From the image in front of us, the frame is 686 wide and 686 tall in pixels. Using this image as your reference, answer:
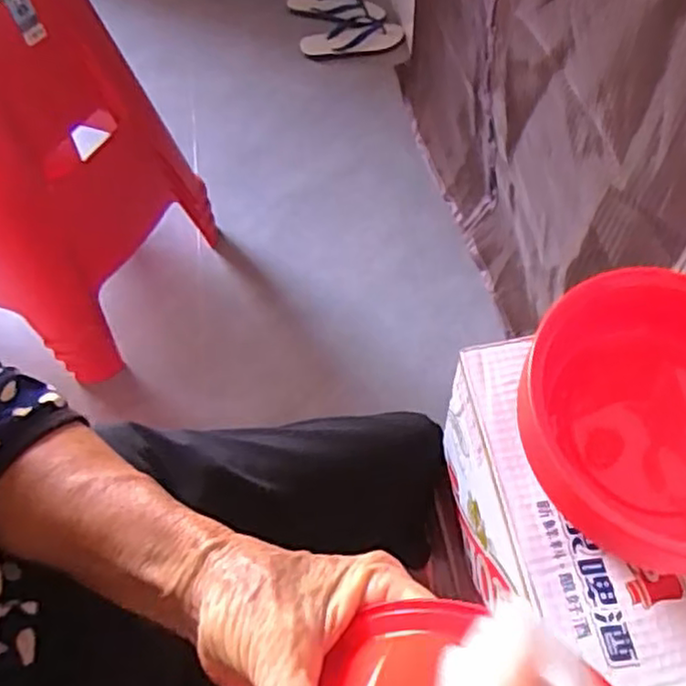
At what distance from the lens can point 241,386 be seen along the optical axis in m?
1.217

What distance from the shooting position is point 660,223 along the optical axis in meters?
0.552

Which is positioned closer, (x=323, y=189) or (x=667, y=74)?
(x=667, y=74)

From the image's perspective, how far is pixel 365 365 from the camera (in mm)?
1184

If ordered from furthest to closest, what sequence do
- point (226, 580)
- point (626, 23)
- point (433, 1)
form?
point (433, 1) → point (626, 23) → point (226, 580)

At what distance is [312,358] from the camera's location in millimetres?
1207

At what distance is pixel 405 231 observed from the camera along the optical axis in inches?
50.82

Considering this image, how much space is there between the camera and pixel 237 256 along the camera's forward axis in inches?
50.39

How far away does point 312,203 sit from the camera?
133.9cm

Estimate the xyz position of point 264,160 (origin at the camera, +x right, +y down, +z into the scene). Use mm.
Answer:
(-167, -407, 1443)

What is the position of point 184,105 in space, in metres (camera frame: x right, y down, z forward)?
(-0.366, -0.567, 1.559)

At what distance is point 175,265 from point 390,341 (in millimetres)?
429

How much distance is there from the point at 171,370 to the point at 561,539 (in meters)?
0.929

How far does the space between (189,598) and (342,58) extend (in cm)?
151.6

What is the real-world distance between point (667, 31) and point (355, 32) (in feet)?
4.081

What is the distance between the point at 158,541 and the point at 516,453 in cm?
22.9

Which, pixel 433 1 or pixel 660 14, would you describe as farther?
pixel 433 1

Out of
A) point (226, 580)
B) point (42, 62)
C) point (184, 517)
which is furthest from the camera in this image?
point (42, 62)

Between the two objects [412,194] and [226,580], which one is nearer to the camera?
[226,580]

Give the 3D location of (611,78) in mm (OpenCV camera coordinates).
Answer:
(258, -255, 573)

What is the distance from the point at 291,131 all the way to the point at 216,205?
9.90 inches

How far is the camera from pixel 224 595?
0.290 m

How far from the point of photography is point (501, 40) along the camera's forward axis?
832 millimetres
